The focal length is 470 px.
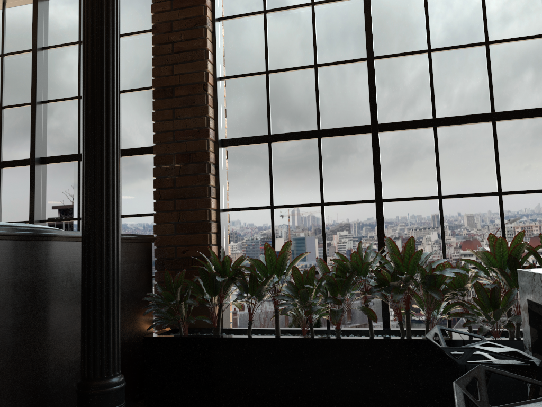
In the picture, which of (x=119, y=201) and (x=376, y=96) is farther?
(x=376, y=96)

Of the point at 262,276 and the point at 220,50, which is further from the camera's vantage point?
the point at 220,50

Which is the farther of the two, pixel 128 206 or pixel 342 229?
pixel 128 206

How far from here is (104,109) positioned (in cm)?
255

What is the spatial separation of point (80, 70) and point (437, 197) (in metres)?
3.19

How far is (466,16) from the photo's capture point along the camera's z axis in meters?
3.39

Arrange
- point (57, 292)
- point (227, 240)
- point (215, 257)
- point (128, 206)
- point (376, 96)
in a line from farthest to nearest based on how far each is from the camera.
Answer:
point (128, 206) → point (227, 240) → point (376, 96) → point (215, 257) → point (57, 292)

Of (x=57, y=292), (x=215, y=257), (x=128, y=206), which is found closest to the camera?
(x=57, y=292)

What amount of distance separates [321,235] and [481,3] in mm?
2025

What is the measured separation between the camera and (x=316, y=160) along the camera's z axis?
11.7ft

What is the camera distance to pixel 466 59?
3.36 metres

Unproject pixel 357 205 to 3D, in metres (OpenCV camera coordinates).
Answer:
(0.64, 0.01, 3.46)

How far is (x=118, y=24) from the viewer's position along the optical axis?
2680 millimetres

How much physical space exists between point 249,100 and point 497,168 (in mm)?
1902

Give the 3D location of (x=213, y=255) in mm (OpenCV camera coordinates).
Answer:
(-390, 347, 3160)

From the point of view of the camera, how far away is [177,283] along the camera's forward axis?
3.25 metres

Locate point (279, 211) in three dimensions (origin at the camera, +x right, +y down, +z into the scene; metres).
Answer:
(0.07, 0.06, 3.60)

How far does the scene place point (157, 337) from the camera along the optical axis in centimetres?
313

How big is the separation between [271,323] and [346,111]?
1.70 meters

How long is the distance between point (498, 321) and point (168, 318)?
2253 millimetres

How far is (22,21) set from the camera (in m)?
4.38

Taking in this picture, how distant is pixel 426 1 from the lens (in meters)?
3.45

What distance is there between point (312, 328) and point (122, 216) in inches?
75.2
